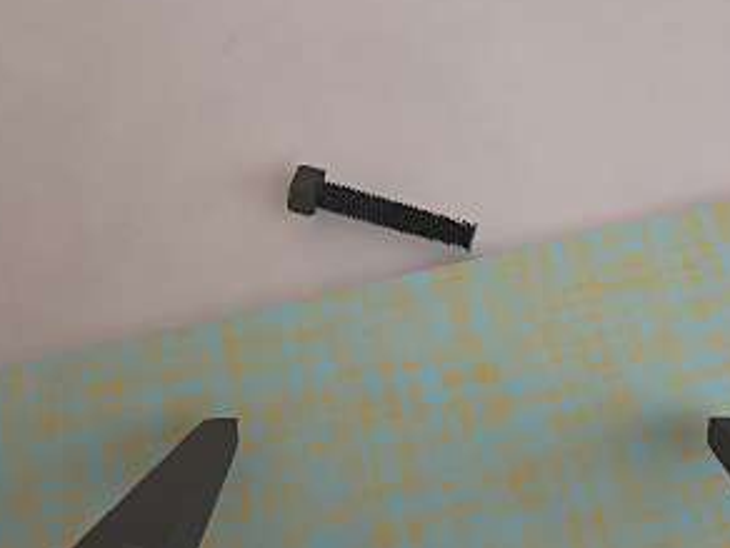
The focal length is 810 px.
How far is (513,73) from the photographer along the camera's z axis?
146 millimetres

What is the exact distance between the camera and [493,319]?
12.5 centimetres

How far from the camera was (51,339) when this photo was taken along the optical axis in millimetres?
129

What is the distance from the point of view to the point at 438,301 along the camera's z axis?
0.13m

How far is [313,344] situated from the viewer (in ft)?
0.41

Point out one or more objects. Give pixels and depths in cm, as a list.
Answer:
- bolt (371, 208): 12.9 cm

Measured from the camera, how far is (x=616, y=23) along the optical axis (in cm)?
14.9
